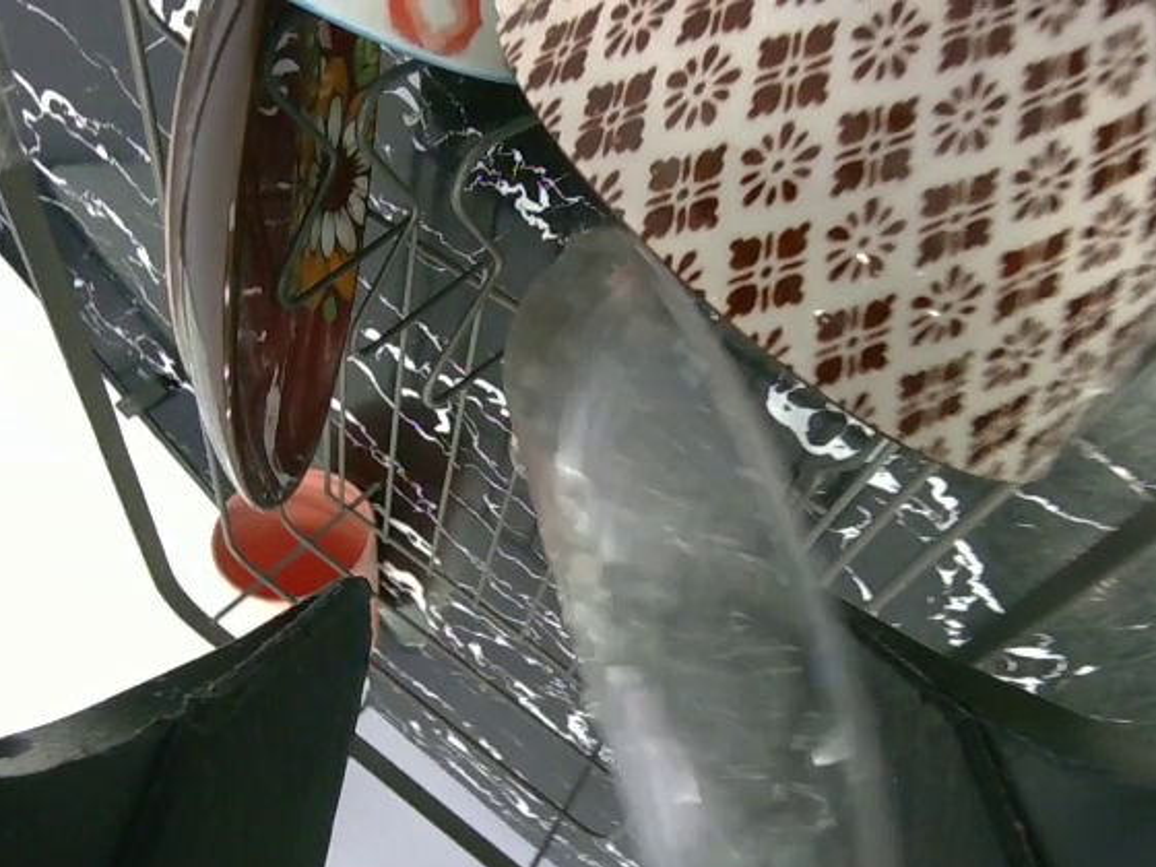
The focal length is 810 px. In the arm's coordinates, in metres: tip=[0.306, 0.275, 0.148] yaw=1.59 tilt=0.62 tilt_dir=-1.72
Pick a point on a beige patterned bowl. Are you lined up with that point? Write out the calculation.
Beige patterned bowl: at (946, 201)
Spot straight below the gripper: (855, 295)
Gap right in the image ≈ 0.040 m
Gap up in the image ≈ 0.082 m
Image right, in the arm's axes = (cos(yaw), sin(yaw)) = (cos(1.59), sin(1.59)) = (-0.019, 1.000)
Image up, in the arm's axes = (-sin(yaw), cos(yaw)) = (-1.000, -0.019)
Move = gap right × image right + gap up × image up = 0.040 × (-0.019, 1.000) + 0.082 × (-1.000, -0.019) = (-0.083, 0.038) m
Target = tip + move = (0.306, 0.275) + (-0.083, 0.038) = (0.223, 0.313) m
Distance to move = √((-0.083)² + 0.038²) = 0.091 m
Lined up (within 0.02 m)? 0.091 ≥ 0.02, so no
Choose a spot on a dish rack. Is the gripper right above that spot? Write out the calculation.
Dish rack: at (469, 607)
Spot straight below the gripper: (855, 295)
Gap right in the image ≈ -0.176 m
Gap up in the image ≈ -0.260 m
Image right, in the arm's axes = (cos(yaw), sin(yaw)) = (cos(1.59), sin(1.59)) = (-0.019, 1.000)
Image up, in the arm's axes = (-sin(yaw), cos(yaw)) = (-1.000, -0.019)
Move = gap right × image right + gap up × image up = -0.176 × (-0.019, 1.000) + (-0.260) × (-1.000, -0.019) = (0.263, -0.171) m
Target = tip + move = (0.306, 0.275) + (0.263, -0.171) = (0.569, 0.104) m
Distance to move = √(0.263² + (-0.171)²) = 0.314 m
Lined up (within 0.02 m)? 0.314 ≥ 0.02, so no
